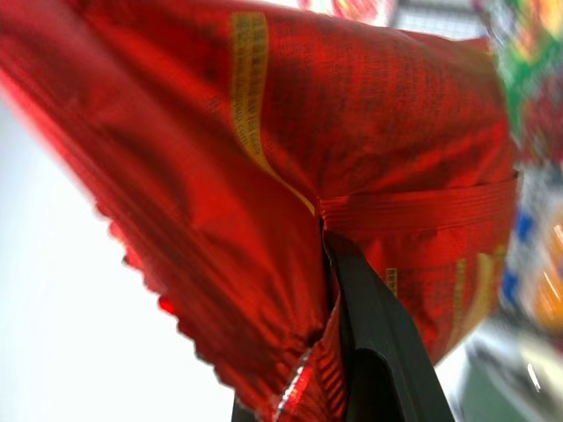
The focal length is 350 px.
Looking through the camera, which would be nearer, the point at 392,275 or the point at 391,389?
the point at 391,389

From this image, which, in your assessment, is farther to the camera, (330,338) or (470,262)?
(470,262)

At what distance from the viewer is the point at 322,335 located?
6.7 cm

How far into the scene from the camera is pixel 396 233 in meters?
0.109

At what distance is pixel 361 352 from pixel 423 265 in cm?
5.8

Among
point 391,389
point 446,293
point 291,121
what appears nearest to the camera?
point 391,389

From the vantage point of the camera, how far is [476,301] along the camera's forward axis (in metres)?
0.127

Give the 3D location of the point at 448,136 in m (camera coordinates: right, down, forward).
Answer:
(0.051, -0.023, 0.106)

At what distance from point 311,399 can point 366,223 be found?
0.191 feet

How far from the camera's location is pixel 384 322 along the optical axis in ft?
0.218

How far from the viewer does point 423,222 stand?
0.110m

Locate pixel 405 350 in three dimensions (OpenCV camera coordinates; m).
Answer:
(0.023, 0.026, 0.064)

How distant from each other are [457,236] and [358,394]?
7.3cm

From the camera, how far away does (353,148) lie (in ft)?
0.314

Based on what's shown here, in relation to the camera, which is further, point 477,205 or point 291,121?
point 477,205

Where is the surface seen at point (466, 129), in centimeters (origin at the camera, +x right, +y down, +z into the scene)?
(5.8, -2.6, 10.9)

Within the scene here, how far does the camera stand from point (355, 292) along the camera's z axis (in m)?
0.069

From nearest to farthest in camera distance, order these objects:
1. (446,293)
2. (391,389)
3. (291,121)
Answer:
1. (391,389)
2. (291,121)
3. (446,293)

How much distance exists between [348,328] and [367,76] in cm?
6.1

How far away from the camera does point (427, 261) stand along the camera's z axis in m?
0.111

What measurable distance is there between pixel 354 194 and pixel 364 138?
0.019 metres

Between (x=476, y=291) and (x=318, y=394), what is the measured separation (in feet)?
0.291

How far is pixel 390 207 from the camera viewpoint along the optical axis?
108mm
